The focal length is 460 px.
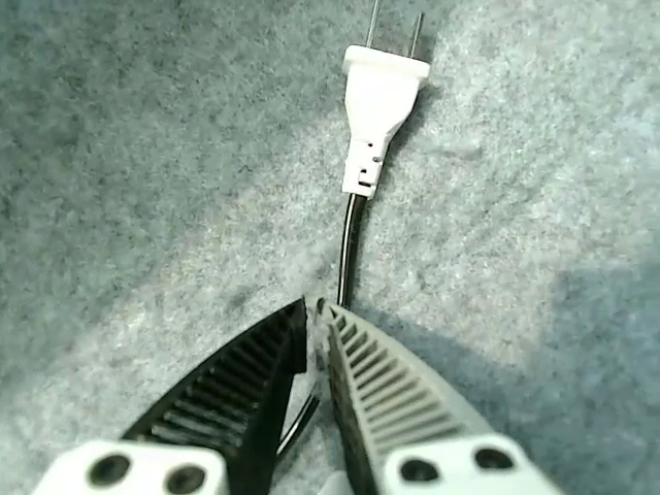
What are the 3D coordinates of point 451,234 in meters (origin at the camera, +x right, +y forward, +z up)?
(0.035, 0.135, 0.004)

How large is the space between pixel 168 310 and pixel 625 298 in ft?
0.43

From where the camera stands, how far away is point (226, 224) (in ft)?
0.45

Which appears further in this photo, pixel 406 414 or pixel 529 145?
pixel 529 145

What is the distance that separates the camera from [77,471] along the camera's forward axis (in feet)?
0.23

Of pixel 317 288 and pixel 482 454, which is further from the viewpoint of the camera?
pixel 317 288

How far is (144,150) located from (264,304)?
5.8 cm

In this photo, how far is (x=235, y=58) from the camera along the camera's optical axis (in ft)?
0.46

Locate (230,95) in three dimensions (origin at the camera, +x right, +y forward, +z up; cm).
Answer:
(-3.0, 13.9, 4.5)

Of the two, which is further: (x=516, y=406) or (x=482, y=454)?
(x=516, y=406)

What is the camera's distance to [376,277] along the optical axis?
135 mm

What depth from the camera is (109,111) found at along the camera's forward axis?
140mm

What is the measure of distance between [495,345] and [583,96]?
77mm

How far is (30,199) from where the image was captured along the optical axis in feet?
0.46

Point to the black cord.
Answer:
[350, 249]

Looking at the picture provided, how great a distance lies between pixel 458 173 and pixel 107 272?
10.7cm

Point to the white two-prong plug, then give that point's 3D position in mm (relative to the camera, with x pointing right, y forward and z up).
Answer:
(378, 103), at (14, 133, 41)

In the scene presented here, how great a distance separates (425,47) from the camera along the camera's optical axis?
13.8 cm

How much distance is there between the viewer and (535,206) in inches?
5.32
